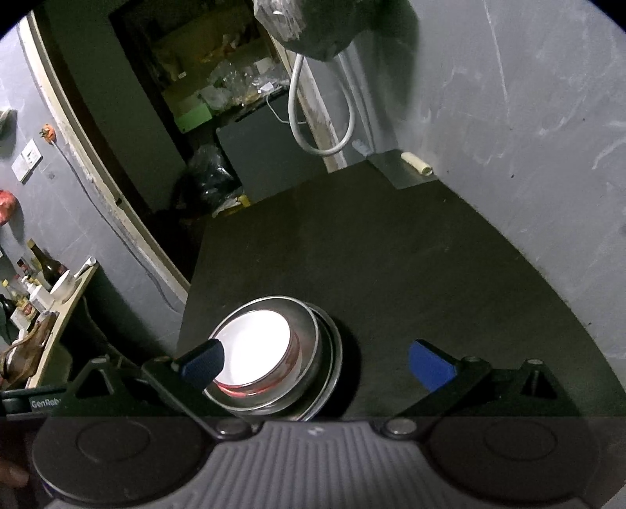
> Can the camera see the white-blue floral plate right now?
Nope.
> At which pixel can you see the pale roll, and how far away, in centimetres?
(416, 162), 49.5 centimeters
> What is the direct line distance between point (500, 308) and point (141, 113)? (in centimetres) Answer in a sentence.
My estimate is 212.4 centimeters.
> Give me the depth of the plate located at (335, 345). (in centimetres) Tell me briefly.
Maybe 26.4 centimeters.
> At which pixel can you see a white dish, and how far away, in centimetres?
(254, 348), 24.6 centimeters
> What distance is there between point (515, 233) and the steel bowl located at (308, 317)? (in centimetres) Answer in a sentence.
My estimate is 27.3 centimeters.
